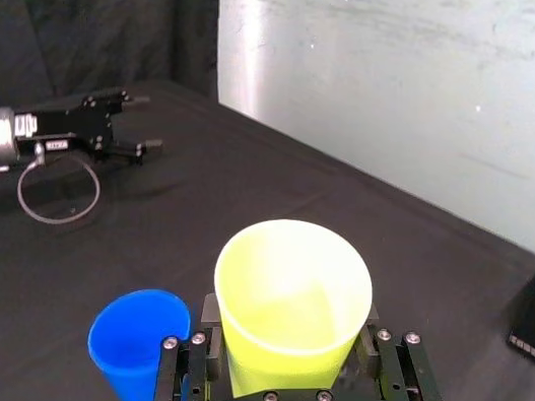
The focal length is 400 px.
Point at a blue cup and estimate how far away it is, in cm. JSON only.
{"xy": [128, 333], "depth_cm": 28.4}
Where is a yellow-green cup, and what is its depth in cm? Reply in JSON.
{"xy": [265, 303], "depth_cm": 19.1}
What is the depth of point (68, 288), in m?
0.390
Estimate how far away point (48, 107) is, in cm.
77.6
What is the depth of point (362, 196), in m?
0.528
